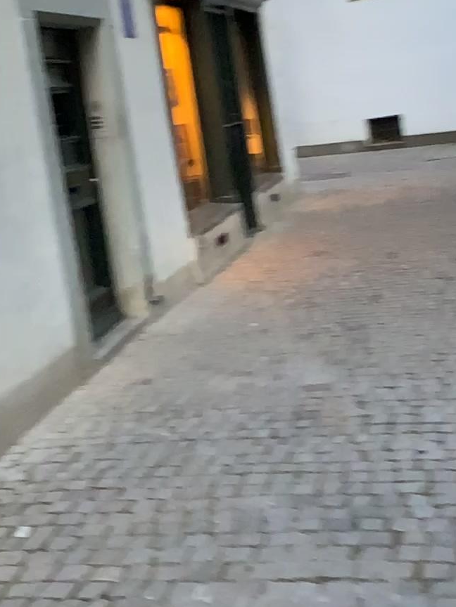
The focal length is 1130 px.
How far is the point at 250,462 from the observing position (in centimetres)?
416

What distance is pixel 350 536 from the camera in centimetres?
341

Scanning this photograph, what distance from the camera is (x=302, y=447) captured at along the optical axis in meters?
4.26

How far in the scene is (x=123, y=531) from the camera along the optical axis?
367 centimetres
